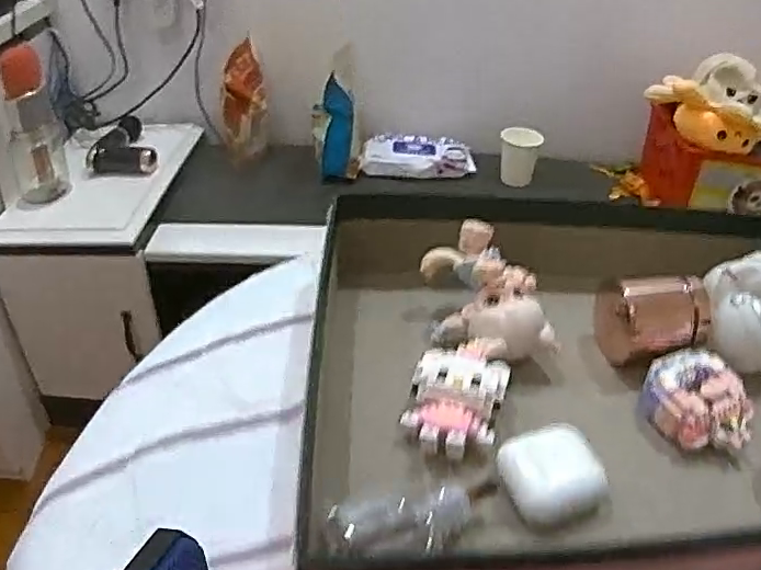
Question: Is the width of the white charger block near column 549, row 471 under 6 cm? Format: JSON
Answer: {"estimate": true}

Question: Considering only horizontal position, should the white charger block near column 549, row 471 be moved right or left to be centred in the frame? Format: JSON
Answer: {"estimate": "left"}

